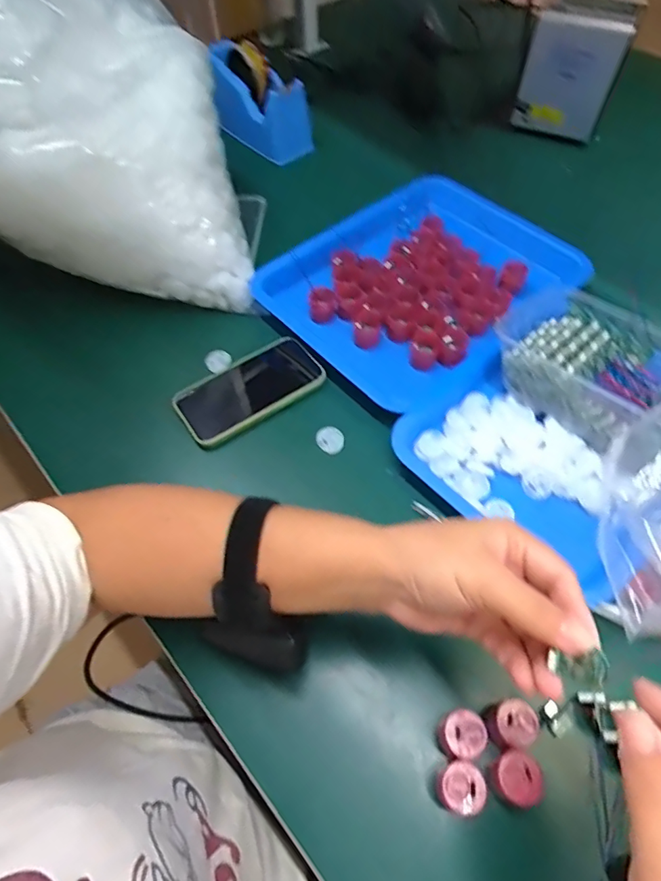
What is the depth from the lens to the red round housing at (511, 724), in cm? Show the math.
Edges: (485, 724), (539, 724)
Physical span across the line of sight ≈ 3.8 cm
Apparent span = 539 − 485 = 54 px
Focal length ≈ 500 px
Distance = focal length × physical span ÷ apparent span = 500 × 3.8 ÷ 54 = 35.2 cm
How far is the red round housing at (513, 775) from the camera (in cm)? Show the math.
Edges: (515, 749), (515, 808)
Physical span across the line of sight ≈ 3.8 cm
Apparent span = 808 − 749 = 59 px
Distance = focal length × physical span ÷ apparent span = 500 × 3.8 ÷ 59 = 32.2 cm
